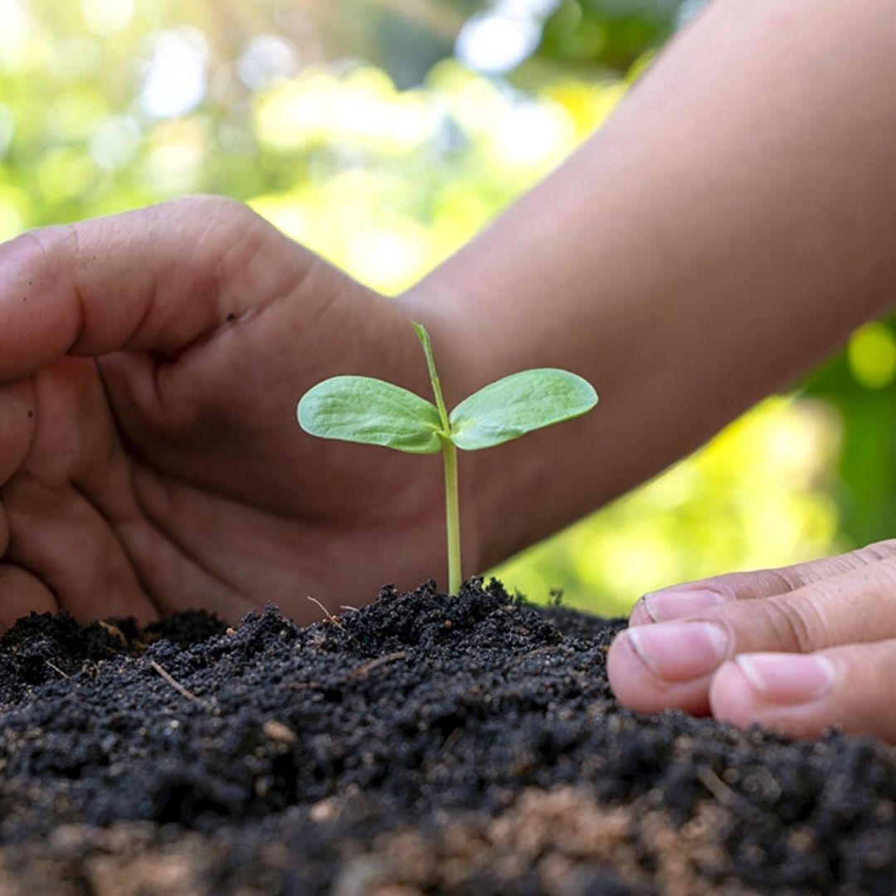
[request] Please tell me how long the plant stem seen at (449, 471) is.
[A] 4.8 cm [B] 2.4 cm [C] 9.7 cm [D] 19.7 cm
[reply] [A] 4.8 cm
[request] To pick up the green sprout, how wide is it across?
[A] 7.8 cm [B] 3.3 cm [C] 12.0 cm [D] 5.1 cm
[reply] [D] 5.1 cm
